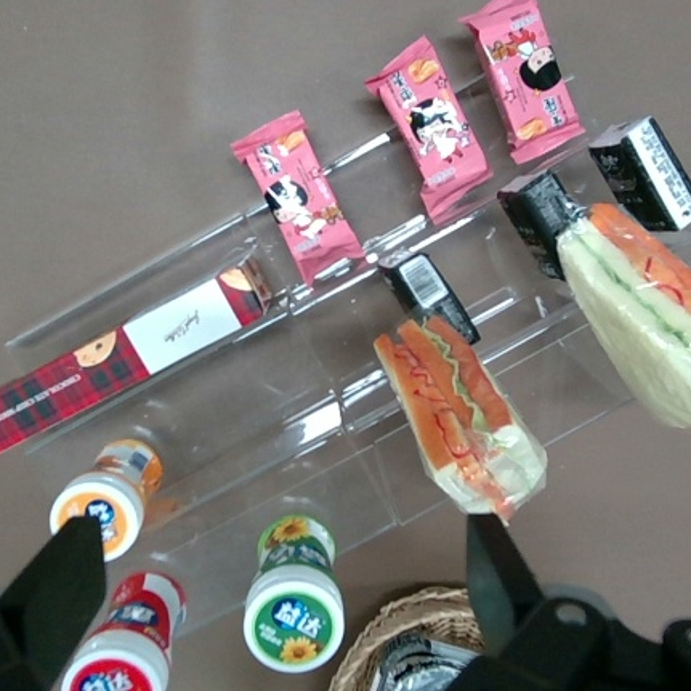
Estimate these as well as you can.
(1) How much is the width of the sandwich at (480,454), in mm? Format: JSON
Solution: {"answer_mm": 50}
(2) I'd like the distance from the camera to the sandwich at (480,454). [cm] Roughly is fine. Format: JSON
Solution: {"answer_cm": 30}
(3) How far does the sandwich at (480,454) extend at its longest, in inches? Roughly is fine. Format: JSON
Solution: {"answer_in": 4}
